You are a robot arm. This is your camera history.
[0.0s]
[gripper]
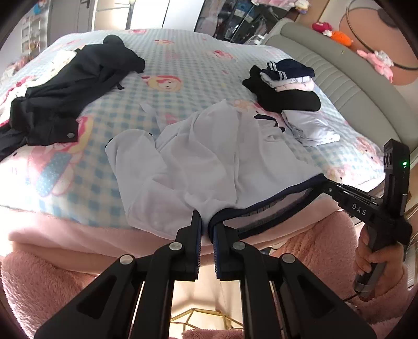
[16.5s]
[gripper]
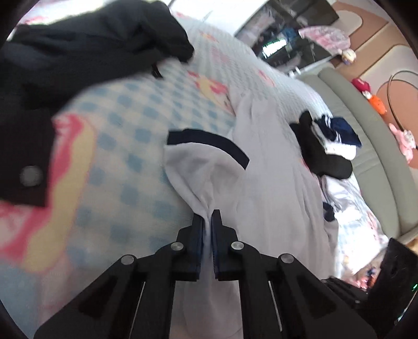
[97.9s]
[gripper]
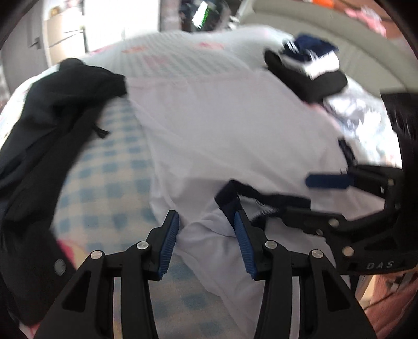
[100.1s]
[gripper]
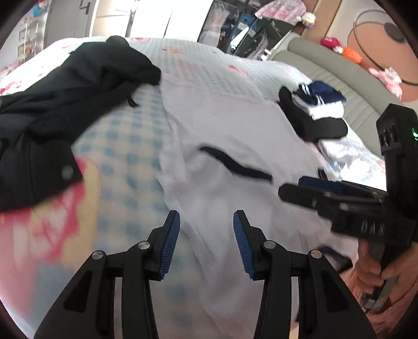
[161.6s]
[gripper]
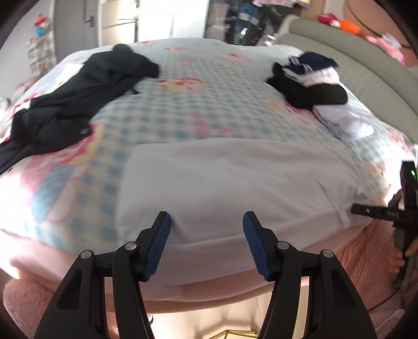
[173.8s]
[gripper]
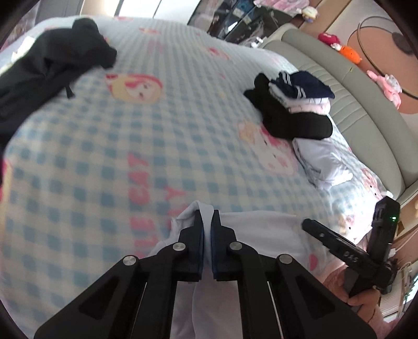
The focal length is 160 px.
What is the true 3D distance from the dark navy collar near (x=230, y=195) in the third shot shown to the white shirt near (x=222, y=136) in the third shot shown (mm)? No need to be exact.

Approximately 87 mm.

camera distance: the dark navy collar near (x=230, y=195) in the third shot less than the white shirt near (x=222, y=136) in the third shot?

yes

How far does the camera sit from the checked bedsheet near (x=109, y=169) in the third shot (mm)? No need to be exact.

Its depth is about 136 mm.

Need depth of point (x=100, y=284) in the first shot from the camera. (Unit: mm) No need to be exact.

The camera is 48 mm from point (x=100, y=284) in the first shot.

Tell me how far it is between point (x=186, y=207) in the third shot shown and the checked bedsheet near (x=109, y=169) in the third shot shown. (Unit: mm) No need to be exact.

About 84 mm apart.

